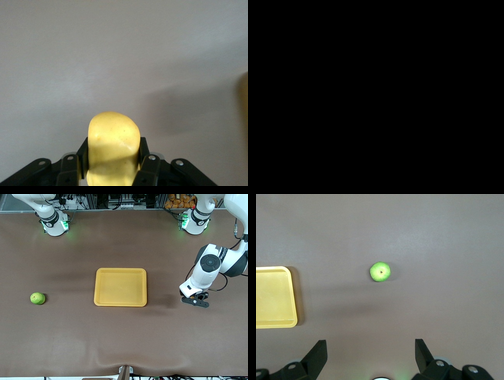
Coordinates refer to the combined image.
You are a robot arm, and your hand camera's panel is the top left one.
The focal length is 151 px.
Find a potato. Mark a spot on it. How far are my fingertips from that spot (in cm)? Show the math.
Where the fingertips would meet: pixel (115, 151), depth: about 16.4 cm
Potato: pixel (113, 145), depth: about 12.9 cm
Ahead = object depth - fingertip depth = 12.9 - 16.4 = -3.5 cm
Right of the fingertips: about 0.0 cm
Down from the fingertips: about -1.8 cm
Straight-line distance = sqrt(ahead^2 + right^2 + down^2) = sqrt((-3.5)^2 + 0.0^2 + (-1.8)^2) = 3.9 cm
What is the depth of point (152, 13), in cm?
28.2
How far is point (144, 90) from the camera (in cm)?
30.3
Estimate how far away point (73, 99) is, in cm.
32.8
